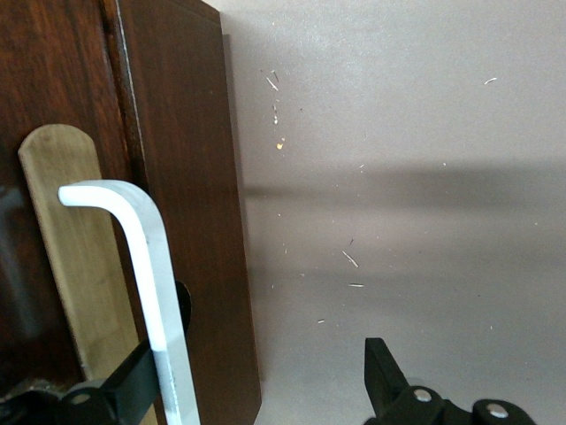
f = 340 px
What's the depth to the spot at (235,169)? The range from the camera to the spot at (235,169) is 0.269 m.
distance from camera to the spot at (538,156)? The spot at (538,156) appears at a camera distance of 0.213 m.
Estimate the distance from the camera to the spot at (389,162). The camera's distance to the spot at (389,162) comes out to 0.238 m.
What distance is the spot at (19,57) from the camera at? The depth of the spot at (19,57) is 0.110 m.
